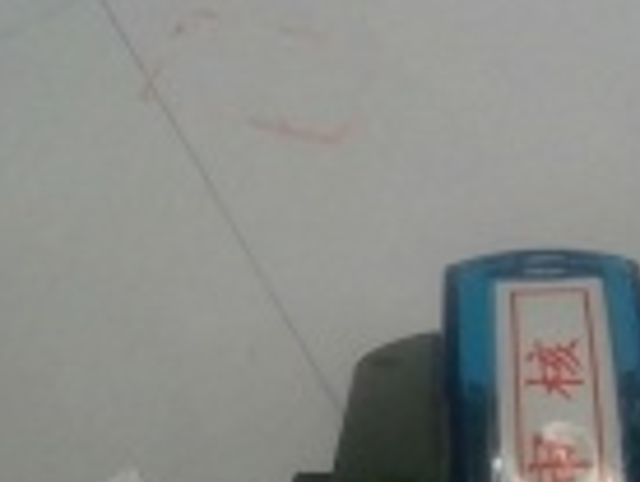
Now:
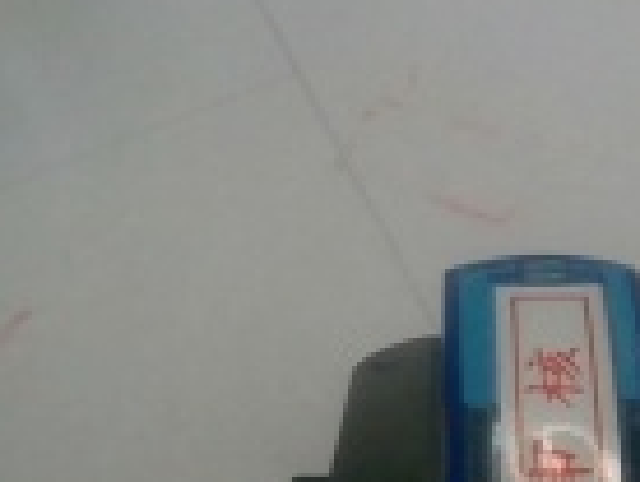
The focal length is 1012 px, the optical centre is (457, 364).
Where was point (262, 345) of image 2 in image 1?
[60, 318]
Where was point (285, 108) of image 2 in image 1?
[82, 33]
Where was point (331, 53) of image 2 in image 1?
out of view
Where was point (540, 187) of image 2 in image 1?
[380, 98]
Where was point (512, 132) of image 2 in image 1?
[346, 34]
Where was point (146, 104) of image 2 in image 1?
out of view
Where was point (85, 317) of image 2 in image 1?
out of view
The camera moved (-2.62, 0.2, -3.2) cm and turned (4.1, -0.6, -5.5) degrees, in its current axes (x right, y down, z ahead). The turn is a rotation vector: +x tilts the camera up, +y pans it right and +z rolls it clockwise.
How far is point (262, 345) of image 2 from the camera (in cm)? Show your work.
In image 1: (60, 318)
Lens distortion: small
With the camera's turn undone = (60, 318) rotated by (-4.1, 0.6, 5.5) degrees = (76, 353)
Shift in x = 76 - 262 = -186 px
Pixels from centre = 76 - 457 = -381 px
Depth = (focal length * move right - pixels from centre * move ahead) / shift = (1012 * (-2.62) - (-381) * (-3.2)) / (-186) = (-2651.44 - 1219.2) / (-186) = -3870.64 / (-186) = 20.8 cm
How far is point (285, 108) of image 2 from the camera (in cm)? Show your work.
In image 1: (82, 33)
Lens distortion: small
With the camera's turn undone = (82, 33) rotated by (-4.1, 0.6, 5.5) degrees = (131, 80)
Shift in x = 131 - 285 = -154 px
Pixels from centre = 131 - 457 = -326 px
Depth = (focal length * move right - pixels from centre * move ahead) / shift = (1012 * (-2.62) - (-326) * (-3.2)) / (-154) = (-2651.44 - 1043.2) / (-154) = -3694.64 / (-154) = 24.0 cm
